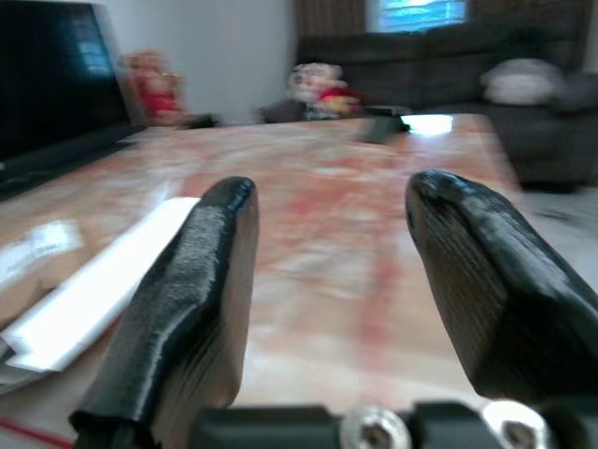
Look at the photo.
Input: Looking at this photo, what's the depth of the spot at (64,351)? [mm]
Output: 269 millimetres
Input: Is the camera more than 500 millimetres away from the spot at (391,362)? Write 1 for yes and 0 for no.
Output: 0
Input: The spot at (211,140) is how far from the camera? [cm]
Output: 95.1 centimetres
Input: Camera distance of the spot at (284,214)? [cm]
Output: 50.2 centimetres
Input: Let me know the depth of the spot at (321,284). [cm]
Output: 35.7 centimetres
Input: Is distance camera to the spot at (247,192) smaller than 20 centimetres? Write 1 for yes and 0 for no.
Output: 1
